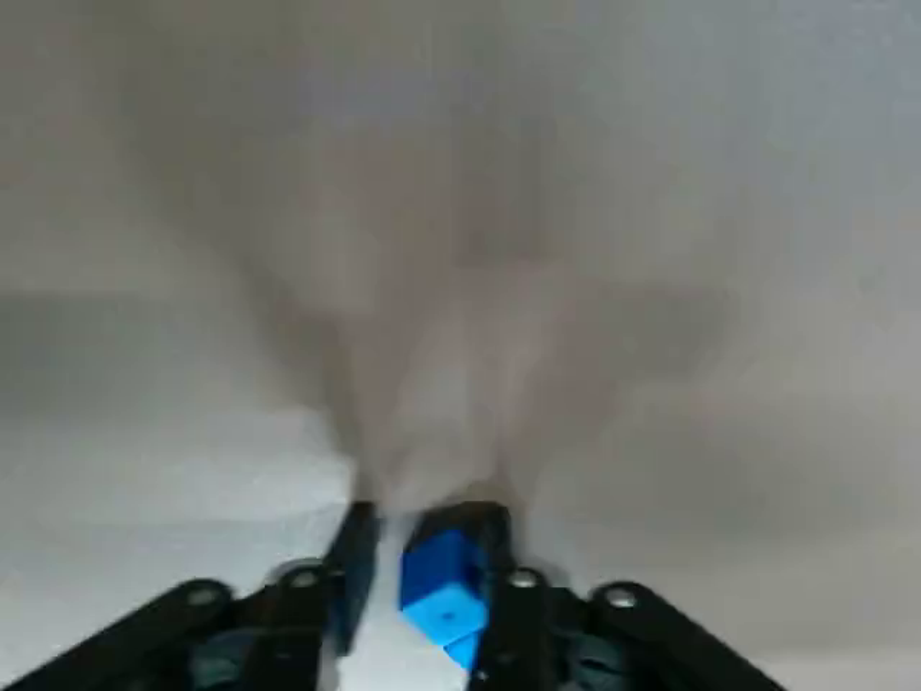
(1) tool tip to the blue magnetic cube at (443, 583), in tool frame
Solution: Right by 0.2 inches, down by 0.1 inches, back by 0.9 inches
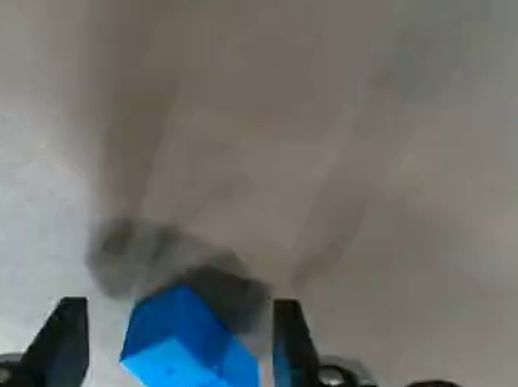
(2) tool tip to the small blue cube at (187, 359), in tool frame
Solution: Right by 0.1 inches, down by 0.1 inches, back by 0.6 inches
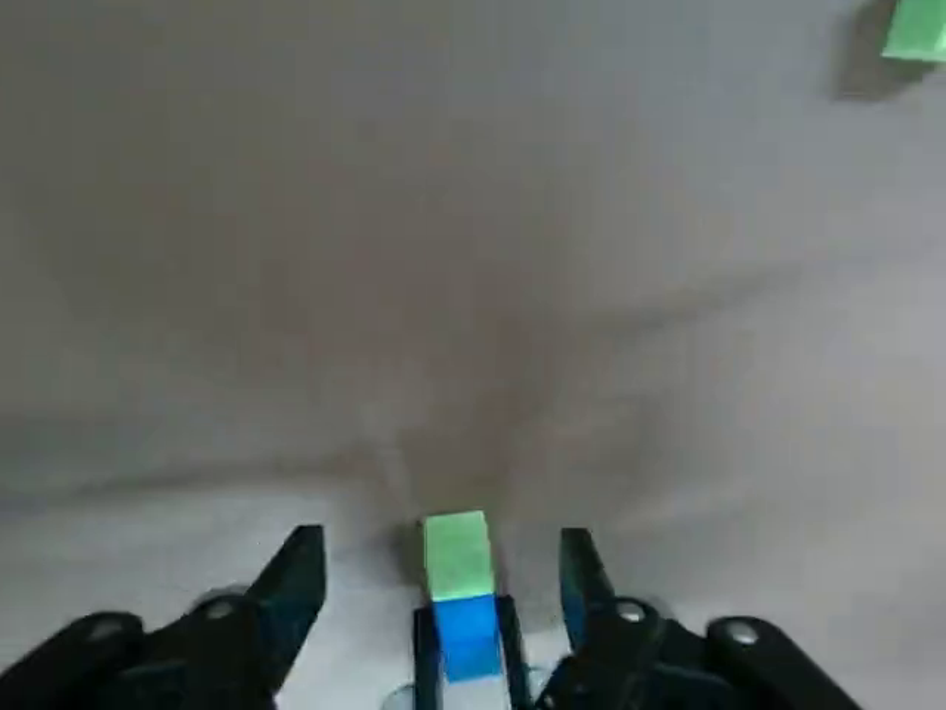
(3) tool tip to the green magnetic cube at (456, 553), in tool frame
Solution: Right by 0.1 inches, down by 0.5 inches, forward by 1.0 inches
